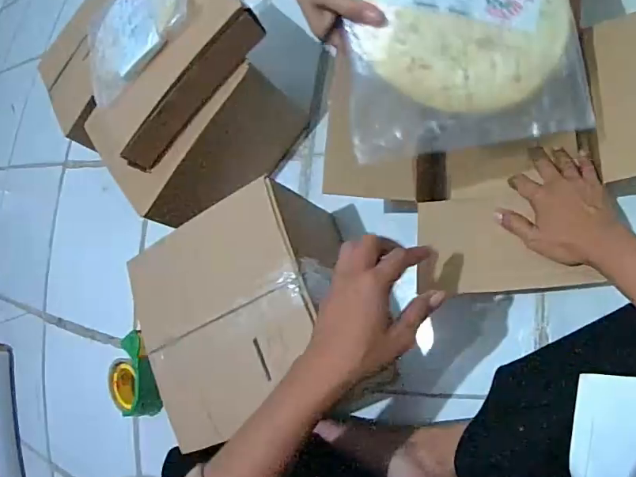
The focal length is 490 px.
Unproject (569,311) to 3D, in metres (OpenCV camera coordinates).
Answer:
(0.280, 0.091, 0.502)

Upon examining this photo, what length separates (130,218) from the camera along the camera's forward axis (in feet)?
2.629

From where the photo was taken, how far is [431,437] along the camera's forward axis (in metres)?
0.495

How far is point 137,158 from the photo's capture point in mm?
534

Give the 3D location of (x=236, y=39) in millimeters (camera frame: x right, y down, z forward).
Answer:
(-102, -213, 515)

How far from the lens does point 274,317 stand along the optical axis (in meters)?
0.461

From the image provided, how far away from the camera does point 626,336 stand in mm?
366

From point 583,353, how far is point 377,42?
337mm

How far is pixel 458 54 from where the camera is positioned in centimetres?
38.1

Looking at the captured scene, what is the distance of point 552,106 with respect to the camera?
0.394m

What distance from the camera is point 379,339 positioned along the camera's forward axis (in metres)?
0.346

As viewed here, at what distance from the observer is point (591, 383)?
0.348 metres

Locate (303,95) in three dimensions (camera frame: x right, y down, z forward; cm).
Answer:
(-2.7, -20.3, 69.0)

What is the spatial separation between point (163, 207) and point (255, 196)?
0.508 feet
